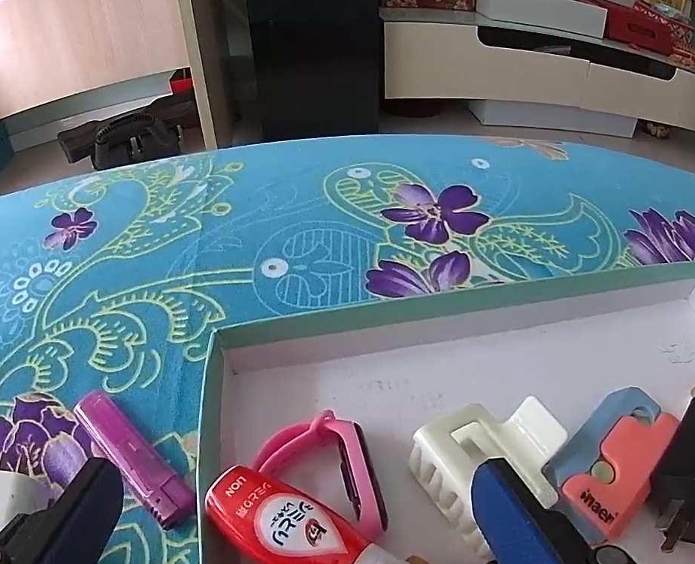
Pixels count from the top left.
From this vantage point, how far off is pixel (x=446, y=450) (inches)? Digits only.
5.8
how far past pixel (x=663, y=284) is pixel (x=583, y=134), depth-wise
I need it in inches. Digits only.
45.7
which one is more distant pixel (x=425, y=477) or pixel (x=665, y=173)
pixel (x=665, y=173)
